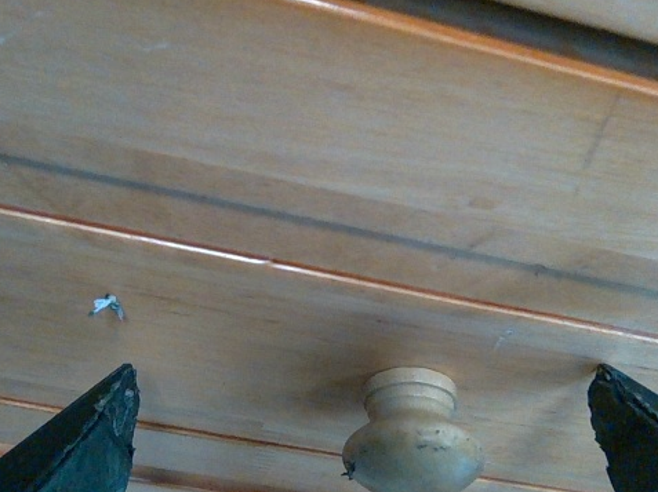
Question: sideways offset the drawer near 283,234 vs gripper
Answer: 0.012 metres to the left.

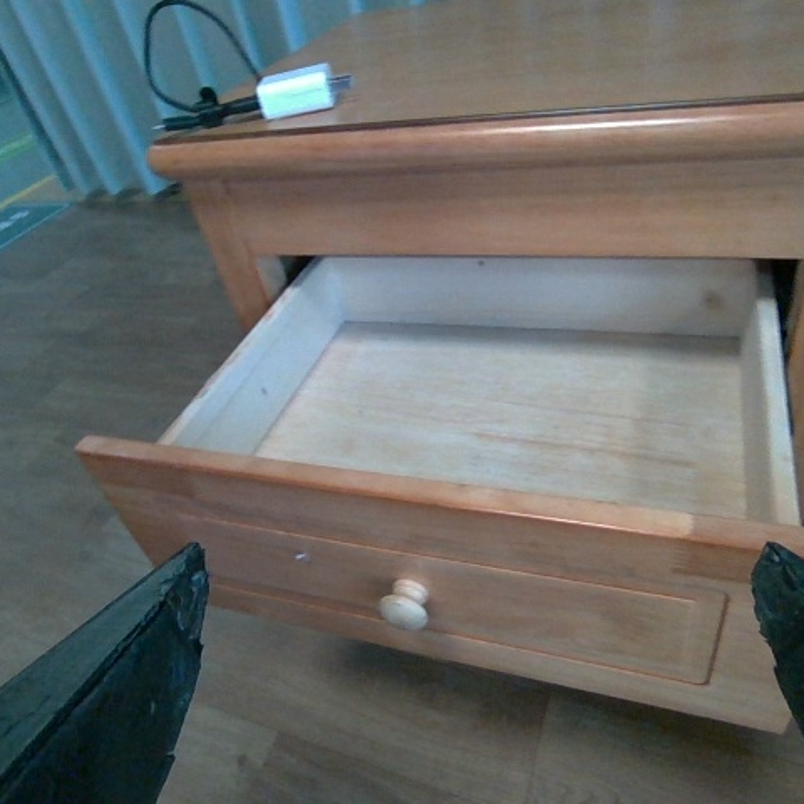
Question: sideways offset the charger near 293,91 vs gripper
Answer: 0.089 metres to the left.

